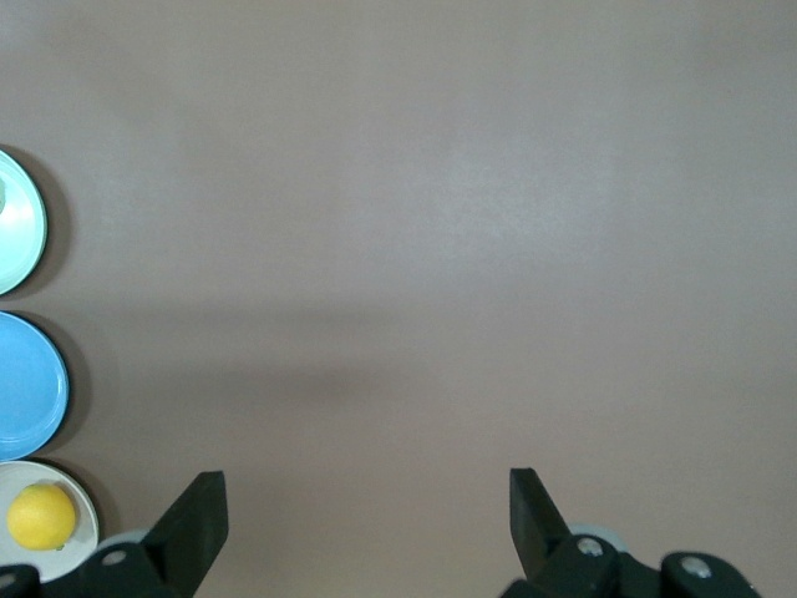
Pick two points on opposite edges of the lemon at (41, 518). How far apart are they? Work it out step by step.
Real size ≈ 7.8 cm
Edges: (41, 484), (41, 550)
Apparent size = 550 - 484 = 66 px
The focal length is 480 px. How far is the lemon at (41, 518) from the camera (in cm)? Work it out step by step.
Depth = focal length · real size / apparent size = 480 · 7.8 / 66 = 56.7 cm
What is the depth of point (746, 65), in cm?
56.3
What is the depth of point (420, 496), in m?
0.62
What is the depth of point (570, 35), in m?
0.56
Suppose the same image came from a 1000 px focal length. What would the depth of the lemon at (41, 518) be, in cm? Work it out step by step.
Depth = focal length · real size / apparent size = 1000 · 7.8 / 66 = 118.2 cm
